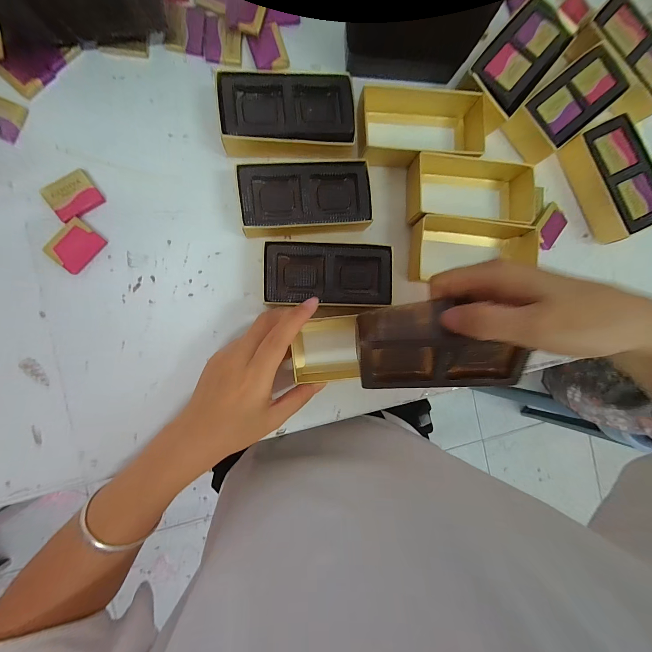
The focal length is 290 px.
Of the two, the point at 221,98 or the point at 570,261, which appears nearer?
the point at 221,98

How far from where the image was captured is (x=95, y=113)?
0.833 ft

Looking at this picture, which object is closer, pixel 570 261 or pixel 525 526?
pixel 525 526

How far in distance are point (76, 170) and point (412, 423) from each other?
0.481 metres

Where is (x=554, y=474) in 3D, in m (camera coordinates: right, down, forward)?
(0.882, 0.574, 1.105)

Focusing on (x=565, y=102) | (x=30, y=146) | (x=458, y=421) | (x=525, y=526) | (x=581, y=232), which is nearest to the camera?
(x=525, y=526)

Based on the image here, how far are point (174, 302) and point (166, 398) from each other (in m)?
0.088

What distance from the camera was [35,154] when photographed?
24.5cm

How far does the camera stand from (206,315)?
0.873 ft

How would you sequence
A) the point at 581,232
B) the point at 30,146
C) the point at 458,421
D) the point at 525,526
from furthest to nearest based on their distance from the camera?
the point at 458,421
the point at 581,232
the point at 30,146
the point at 525,526

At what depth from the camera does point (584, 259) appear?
1.041ft

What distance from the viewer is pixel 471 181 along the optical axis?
298 mm

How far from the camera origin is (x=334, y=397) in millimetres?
281

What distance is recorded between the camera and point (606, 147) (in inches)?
11.19

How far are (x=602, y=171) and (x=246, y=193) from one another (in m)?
0.347

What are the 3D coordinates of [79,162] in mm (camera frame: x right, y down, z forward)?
(-216, -143, 250)

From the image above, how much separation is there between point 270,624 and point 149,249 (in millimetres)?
288

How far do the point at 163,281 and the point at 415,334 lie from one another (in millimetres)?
224

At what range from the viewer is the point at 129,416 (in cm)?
25.9

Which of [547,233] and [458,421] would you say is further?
[458,421]

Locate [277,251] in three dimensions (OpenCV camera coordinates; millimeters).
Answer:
(-42, -65, 248)

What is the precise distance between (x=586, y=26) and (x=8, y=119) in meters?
0.544

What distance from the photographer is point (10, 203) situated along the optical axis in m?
0.245
